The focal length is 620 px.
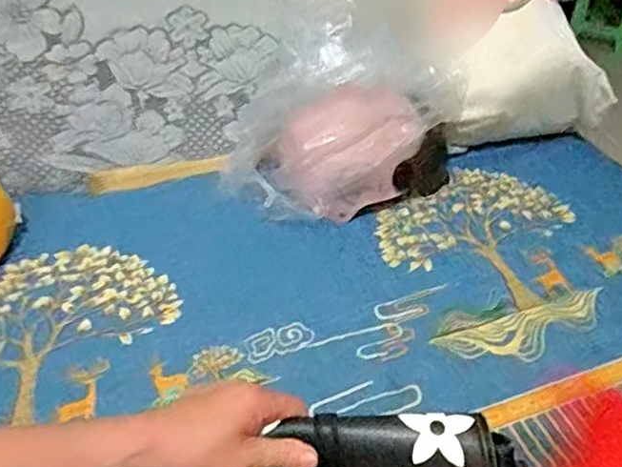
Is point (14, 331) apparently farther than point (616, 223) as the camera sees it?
No

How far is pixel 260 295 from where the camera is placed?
79.1 centimetres

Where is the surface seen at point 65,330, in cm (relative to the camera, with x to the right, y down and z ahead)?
(-28.9, 11.5, 75.6)

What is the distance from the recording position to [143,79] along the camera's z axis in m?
0.983

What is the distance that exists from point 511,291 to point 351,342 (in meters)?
0.226

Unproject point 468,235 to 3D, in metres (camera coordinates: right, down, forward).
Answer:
(0.227, 0.004, 0.882)

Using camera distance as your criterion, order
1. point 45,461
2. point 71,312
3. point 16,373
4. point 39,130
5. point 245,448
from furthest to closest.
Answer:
point 39,130
point 71,312
point 16,373
point 245,448
point 45,461

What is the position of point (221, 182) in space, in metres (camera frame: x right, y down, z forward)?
(-0.137, -0.078, 0.975)

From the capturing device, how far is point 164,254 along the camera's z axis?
2.884 ft

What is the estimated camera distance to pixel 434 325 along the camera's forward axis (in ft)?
2.437

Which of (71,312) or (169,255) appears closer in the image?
(71,312)

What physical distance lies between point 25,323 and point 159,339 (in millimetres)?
162

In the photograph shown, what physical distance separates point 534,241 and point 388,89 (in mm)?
299

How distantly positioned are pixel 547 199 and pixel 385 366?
1.412ft

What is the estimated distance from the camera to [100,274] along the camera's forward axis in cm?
83.8

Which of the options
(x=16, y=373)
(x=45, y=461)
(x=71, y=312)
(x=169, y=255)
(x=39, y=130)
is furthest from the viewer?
(x=39, y=130)

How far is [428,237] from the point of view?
881 millimetres

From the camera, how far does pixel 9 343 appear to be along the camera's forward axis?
0.737m

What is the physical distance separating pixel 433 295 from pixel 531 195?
28.4cm

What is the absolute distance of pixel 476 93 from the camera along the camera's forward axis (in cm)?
99.4

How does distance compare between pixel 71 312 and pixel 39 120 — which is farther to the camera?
pixel 39 120

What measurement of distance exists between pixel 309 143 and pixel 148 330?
32.0cm

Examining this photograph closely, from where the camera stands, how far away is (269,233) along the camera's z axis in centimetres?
89.0
